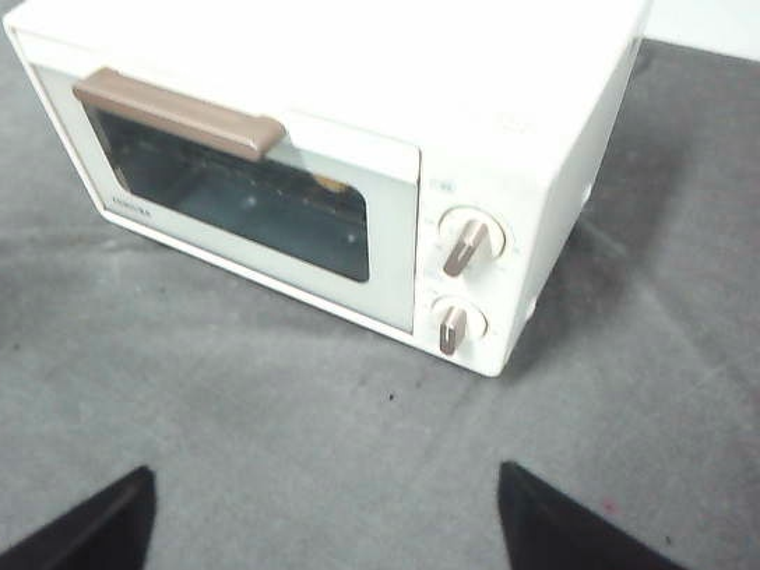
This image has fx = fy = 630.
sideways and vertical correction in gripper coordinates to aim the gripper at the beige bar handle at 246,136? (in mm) 43mm left, 48mm up.
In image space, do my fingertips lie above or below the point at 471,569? Above.
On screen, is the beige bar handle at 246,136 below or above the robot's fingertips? Above.
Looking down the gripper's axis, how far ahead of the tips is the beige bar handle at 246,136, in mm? 256mm.
